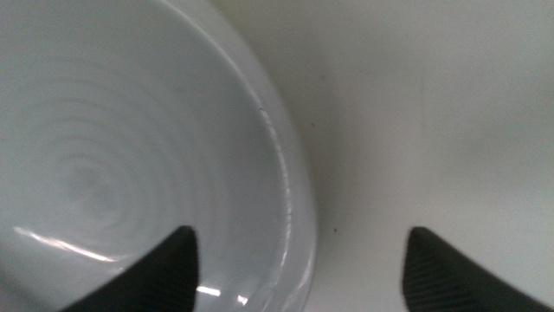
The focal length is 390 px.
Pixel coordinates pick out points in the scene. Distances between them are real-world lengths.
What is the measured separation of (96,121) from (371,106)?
105 mm

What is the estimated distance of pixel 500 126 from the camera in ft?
0.427

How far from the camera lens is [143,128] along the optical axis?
0.493ft

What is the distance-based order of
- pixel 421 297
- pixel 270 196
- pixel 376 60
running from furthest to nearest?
pixel 270 196
pixel 376 60
pixel 421 297

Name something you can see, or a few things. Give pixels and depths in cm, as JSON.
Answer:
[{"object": "grey bowl", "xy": [130, 165], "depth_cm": 15.7}]

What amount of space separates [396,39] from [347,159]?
4.3 centimetres

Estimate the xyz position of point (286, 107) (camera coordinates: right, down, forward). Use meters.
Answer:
(0.003, -0.017, 0.137)

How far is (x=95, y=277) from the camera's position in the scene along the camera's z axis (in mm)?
181

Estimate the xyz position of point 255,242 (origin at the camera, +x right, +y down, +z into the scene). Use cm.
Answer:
(-0.9, 3.5, 15.7)

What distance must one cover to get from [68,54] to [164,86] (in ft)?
0.127

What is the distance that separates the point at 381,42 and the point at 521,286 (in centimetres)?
10.6

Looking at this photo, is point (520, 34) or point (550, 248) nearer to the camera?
point (520, 34)

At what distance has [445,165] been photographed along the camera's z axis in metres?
0.138

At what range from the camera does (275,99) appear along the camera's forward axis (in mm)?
135

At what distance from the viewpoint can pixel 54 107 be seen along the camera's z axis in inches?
6.10

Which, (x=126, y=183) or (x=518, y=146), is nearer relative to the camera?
(x=518, y=146)

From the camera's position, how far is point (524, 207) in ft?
0.455

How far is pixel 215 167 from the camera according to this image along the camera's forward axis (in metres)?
0.150
